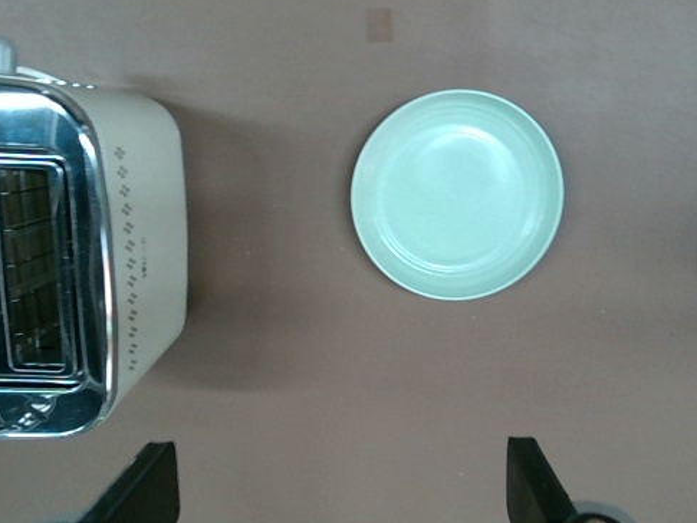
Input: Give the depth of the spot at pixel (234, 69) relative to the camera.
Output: It's roughly 51.7 cm from the lens.
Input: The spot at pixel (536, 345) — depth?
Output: Estimated at 57.3 cm.
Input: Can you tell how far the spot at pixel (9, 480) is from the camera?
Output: Its depth is about 62.6 cm.
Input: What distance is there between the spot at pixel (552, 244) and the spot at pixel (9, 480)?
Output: Looks like 62.7 cm.
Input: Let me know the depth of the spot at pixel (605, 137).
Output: About 52.2 cm from the camera.
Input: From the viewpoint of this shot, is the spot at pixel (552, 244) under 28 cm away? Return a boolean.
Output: False
